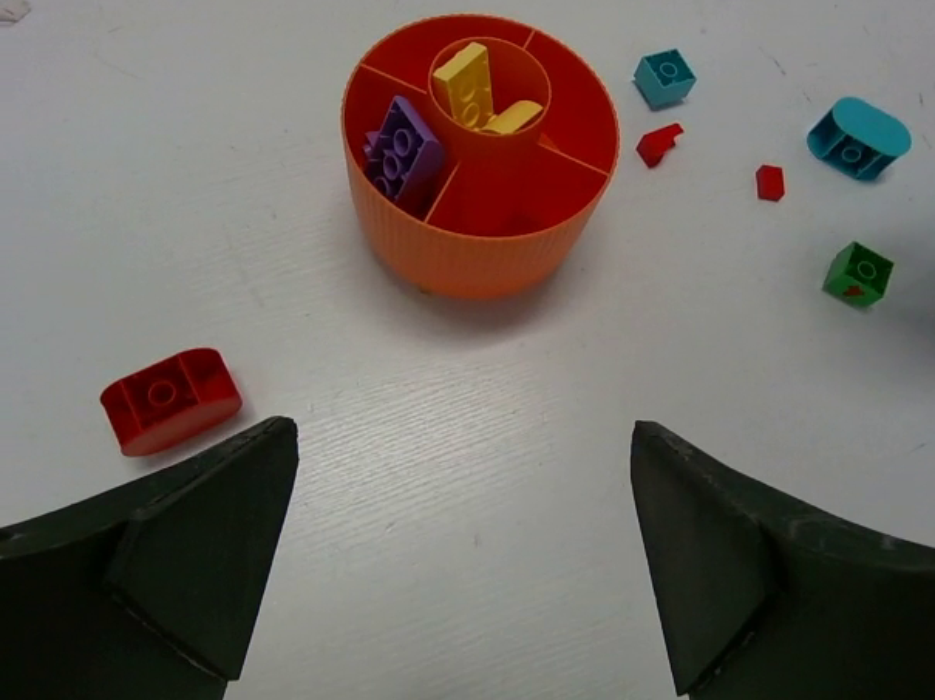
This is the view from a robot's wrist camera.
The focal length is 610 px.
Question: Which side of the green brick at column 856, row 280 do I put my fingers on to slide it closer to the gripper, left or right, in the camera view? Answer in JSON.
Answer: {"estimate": "right"}

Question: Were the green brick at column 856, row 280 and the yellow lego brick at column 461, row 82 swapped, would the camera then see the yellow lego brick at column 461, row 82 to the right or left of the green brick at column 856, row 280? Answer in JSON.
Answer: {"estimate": "right"}

